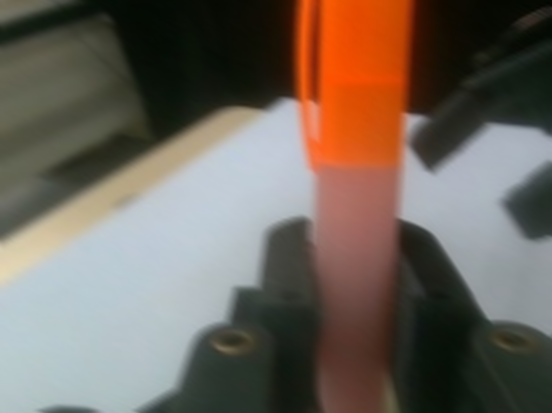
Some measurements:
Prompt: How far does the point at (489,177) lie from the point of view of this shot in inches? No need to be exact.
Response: 18

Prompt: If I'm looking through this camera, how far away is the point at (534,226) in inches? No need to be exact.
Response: 7

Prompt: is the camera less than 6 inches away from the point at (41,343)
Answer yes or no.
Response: no

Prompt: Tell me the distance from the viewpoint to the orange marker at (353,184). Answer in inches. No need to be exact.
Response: 3

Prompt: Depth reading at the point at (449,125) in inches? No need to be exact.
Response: 10

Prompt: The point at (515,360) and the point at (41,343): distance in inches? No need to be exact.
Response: 14

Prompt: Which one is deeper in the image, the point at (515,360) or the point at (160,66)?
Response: point at (160,66)

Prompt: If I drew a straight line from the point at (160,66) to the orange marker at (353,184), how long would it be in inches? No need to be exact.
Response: 62

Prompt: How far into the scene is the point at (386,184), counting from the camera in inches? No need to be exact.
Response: 3

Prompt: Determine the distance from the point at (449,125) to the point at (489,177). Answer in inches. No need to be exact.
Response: 8

